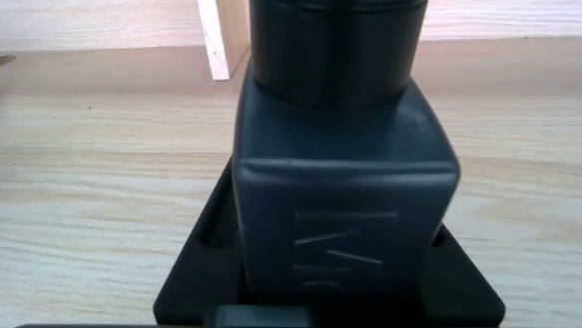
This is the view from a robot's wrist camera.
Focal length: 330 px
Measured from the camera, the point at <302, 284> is 6.9 centimetres away.
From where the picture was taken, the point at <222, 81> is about 32.7 centimetres away.
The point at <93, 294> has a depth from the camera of 15.2 centimetres.
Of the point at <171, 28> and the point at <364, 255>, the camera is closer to the point at <364, 255>.
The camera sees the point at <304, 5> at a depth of 5.4 centimetres.
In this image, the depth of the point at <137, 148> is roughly 24.8 centimetres.
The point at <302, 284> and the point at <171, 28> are 40.0 centimetres apart.
